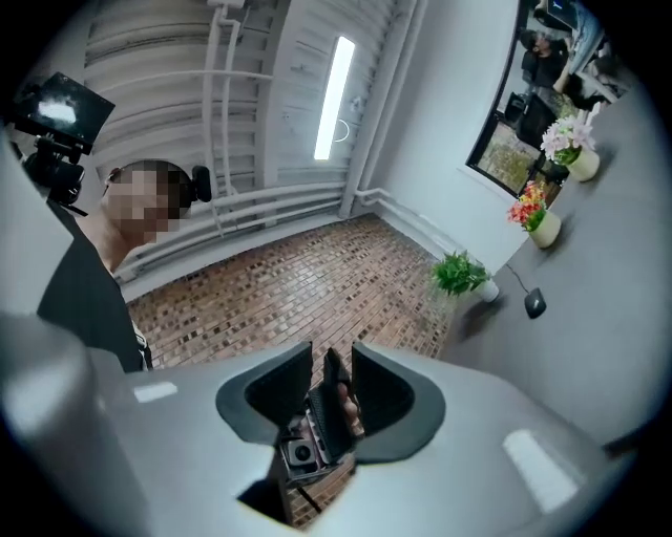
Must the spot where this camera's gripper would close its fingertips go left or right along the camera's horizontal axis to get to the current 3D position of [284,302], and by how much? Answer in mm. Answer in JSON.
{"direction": "left", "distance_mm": 428}

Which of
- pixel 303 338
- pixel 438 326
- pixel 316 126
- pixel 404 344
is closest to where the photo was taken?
pixel 303 338

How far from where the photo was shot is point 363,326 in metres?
1.31

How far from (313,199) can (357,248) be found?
0.85m

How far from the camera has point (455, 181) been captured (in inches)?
68.92

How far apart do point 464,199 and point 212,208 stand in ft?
9.76

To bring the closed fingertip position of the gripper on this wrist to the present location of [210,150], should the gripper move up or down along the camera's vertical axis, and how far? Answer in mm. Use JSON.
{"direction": "up", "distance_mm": 1004}

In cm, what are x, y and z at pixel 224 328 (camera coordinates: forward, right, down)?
(100.3, -83.4, 47.8)

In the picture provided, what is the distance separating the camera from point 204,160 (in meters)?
1.11

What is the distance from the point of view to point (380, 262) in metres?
1.97

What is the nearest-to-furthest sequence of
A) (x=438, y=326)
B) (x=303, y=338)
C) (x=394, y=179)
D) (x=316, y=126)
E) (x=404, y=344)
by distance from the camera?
(x=303, y=338)
(x=404, y=344)
(x=438, y=326)
(x=316, y=126)
(x=394, y=179)

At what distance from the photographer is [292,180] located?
2.03 metres

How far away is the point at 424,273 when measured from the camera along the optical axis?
205.4cm

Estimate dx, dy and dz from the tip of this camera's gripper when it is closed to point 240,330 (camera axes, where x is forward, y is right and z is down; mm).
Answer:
(928, -696, 437)

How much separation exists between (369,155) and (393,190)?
74.5 centimetres

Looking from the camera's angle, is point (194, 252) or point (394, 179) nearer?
point (194, 252)

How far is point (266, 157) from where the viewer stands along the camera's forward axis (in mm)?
1335

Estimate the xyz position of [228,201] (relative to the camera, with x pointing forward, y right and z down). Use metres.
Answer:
(1.236, -0.978, -0.584)

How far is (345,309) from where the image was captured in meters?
1.39

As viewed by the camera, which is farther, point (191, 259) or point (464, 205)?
point (464, 205)

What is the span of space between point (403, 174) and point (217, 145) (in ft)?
8.25

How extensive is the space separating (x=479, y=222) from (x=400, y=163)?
148.9 cm

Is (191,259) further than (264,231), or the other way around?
(264,231)

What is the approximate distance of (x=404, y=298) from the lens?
5.413 feet

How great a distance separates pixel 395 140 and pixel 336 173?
3.669ft

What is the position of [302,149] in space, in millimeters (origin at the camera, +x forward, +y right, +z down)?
(1790, -422, -1529)

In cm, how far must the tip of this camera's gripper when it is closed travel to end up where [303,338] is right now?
116.1
